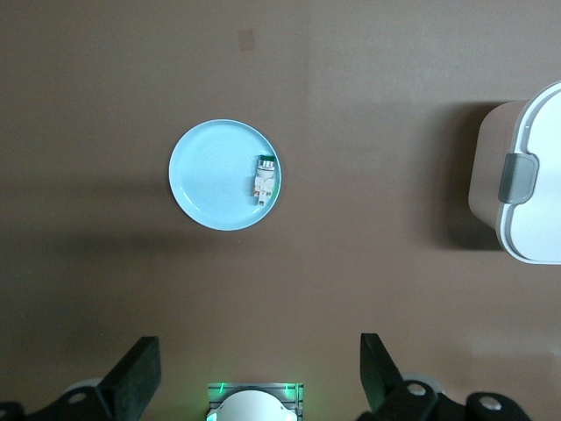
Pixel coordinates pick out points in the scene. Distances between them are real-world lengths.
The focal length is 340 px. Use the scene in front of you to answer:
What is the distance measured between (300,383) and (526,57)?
0.71m

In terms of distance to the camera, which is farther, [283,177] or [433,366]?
[433,366]

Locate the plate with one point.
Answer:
[209,174]

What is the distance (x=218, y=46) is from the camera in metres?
0.52

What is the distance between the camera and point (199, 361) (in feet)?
2.23

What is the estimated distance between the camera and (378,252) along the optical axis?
618mm

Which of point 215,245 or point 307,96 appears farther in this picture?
point 215,245

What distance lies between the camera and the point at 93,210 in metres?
0.59

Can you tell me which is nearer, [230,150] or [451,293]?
[230,150]

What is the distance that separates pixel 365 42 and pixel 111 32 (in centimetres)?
38.9

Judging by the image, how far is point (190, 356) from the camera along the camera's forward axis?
2.223 feet

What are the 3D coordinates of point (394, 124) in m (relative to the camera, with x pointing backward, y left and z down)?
(-0.556, -0.183, -0.146)

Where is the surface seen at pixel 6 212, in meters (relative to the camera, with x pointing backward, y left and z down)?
(-0.591, 0.486, -0.003)

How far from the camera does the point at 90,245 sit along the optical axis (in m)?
0.61

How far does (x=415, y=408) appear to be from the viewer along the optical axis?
0.10 m

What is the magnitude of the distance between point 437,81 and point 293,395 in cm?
65.3

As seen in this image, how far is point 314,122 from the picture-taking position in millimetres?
554

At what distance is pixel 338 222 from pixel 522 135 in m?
0.29
